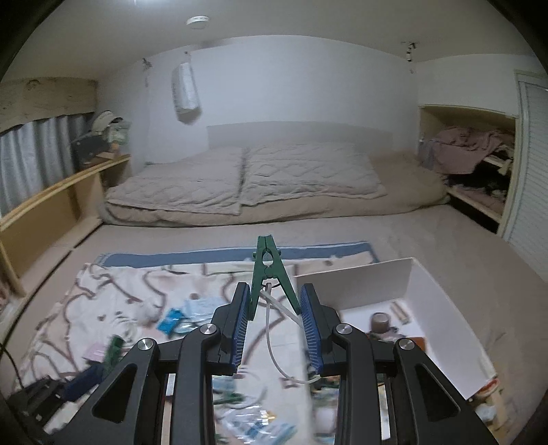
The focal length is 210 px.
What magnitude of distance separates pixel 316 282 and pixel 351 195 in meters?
0.631

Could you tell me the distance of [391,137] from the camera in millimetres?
1128

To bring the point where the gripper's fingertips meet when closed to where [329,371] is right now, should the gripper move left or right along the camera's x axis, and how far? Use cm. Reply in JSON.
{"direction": "right", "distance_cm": 1.9}

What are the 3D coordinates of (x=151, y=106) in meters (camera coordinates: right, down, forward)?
(-0.758, -0.790, 0.941)

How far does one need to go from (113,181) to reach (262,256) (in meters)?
1.566

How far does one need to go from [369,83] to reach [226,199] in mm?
1110

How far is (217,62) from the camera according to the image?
862 mm

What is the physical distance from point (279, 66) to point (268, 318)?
1224 mm

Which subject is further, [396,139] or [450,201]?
[396,139]

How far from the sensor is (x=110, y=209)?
805mm

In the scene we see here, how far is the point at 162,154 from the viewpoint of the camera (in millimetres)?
1102

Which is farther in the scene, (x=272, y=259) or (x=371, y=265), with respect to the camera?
(x=371, y=265)

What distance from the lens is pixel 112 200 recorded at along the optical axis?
802 mm

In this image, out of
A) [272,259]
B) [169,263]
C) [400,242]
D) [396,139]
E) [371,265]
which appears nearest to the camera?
[272,259]

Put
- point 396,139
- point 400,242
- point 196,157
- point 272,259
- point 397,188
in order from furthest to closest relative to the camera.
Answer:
point 396,139 > point 196,157 > point 397,188 > point 400,242 > point 272,259

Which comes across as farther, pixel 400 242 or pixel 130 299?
pixel 400 242

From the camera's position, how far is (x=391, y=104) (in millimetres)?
1016

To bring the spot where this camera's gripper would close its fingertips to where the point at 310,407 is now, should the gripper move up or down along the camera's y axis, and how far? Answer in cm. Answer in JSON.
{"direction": "down", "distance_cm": 22.5}

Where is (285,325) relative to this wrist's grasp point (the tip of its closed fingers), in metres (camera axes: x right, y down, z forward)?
(0.019, 0.150, 0.285)

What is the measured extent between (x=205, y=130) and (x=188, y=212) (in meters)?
0.553

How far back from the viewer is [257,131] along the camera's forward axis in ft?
3.577

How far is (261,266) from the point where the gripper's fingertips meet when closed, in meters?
0.023

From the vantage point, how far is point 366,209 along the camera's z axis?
2.897 feet

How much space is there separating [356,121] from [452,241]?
0.869 metres

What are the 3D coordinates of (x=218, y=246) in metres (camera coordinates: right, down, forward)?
(-0.201, 0.037, 0.718)

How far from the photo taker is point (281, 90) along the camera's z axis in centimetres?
98.2

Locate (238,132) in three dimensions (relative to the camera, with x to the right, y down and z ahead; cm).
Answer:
(-21.0, -58.8, 108.5)
